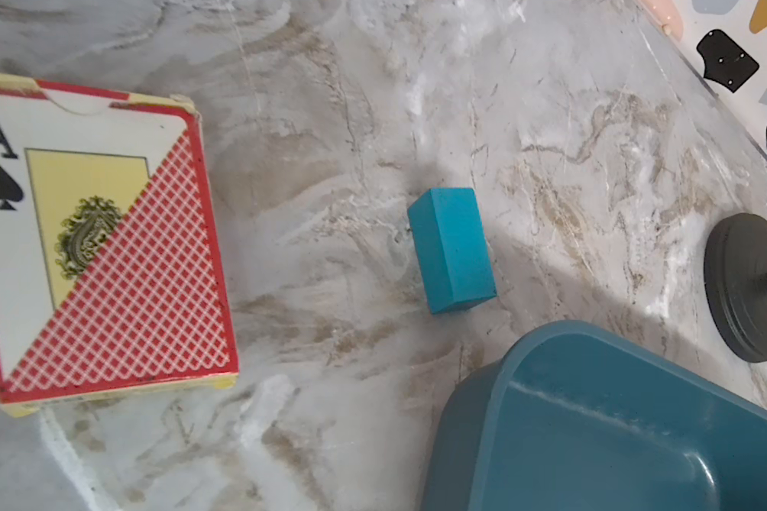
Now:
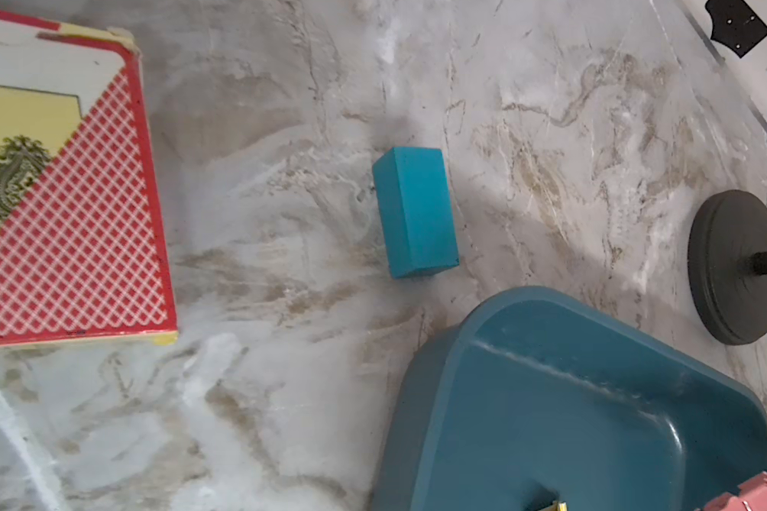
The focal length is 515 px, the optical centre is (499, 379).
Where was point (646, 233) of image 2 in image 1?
[663, 258]
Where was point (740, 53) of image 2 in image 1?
[733, 88]
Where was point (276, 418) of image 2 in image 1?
[329, 456]
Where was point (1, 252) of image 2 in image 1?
[77, 305]
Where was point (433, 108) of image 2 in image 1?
[459, 153]
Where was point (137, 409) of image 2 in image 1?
[197, 453]
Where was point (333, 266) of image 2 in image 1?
[376, 305]
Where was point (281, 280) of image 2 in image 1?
[328, 321]
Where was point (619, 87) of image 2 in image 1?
[627, 125]
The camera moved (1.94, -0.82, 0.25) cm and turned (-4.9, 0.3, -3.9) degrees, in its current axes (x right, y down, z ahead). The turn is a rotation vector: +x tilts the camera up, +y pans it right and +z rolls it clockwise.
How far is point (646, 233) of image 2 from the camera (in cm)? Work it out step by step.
Match in image 1: (663, 258)
Lens distortion: small, but non-square pixels can throw off triangulation
Depth ≈ 35.6 cm
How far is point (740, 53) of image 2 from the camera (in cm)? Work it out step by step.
Match in image 1: (733, 88)
Lens distortion: small, but non-square pixels can throw off triangulation
Depth ≈ 42.3 cm
